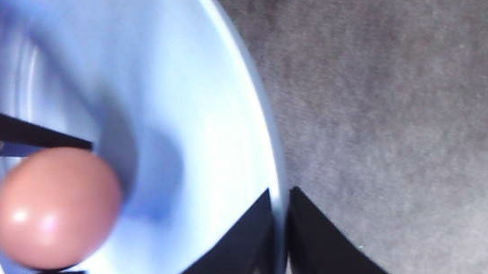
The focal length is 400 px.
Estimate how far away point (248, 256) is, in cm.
8.1
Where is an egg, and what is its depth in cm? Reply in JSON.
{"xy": [55, 205], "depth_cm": 15.3}
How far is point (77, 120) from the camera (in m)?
0.200
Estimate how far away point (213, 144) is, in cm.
15.0
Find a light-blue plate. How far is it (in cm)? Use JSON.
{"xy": [115, 52], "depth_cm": 17.6}
